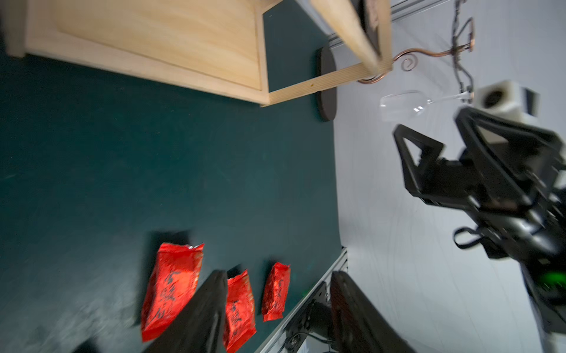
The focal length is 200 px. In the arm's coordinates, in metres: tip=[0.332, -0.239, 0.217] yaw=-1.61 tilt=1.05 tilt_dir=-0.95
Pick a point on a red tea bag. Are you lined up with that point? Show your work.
Red tea bag: pixel (238, 331)
Where the gripper would land if lowered straight down: (127, 232)
Error right in the picture ~ 0.141 m
Error up in the picture ~ -0.159 m
Picture right, in the arm's axes = (cos(yaw), sin(yaw)) = (cos(-1.61), sin(-1.61)) = (-0.039, -0.999)
Picture up, in the arm's axes = (-sin(yaw), cos(yaw)) = (0.999, -0.039)
Move = error right * picture right + error up * picture up = 0.141 * (-0.039, -0.999) + (-0.159) * (0.999, -0.039) = (-0.164, -0.135) m
New position = tip + move = (0.332, -0.239) + (-0.164, -0.135) = (0.168, -0.374) m
Distance to move = sqrt((-0.164)**2 + (-0.135)**2) = 0.212 m
Lined up (within 0.02 m)? 0.212 >= 0.02, so no
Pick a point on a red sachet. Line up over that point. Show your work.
Red sachet: pixel (276, 289)
Where the gripper would land if lowered straight down: (127, 232)
Error right in the picture ~ 0.230 m
Error up in the picture ~ -0.133 m
Picture right, in the arm's axes = (cos(yaw), sin(yaw)) = (cos(-1.61), sin(-1.61)) = (-0.039, -0.999)
Picture up, in the arm's axes = (-sin(yaw), cos(yaw)) = (0.999, -0.039)
Move = error right * picture right + error up * picture up = 0.230 * (-0.039, -0.999) + (-0.133) * (0.999, -0.039) = (-0.142, -0.225) m
New position = tip + move = (0.332, -0.239) + (-0.142, -0.225) = (0.190, -0.464) m
Distance to move = sqrt((-0.142)**2 + (-0.225)**2) = 0.266 m
Lined up to begin with (within 0.02 m)? 0.266 >= 0.02, so no
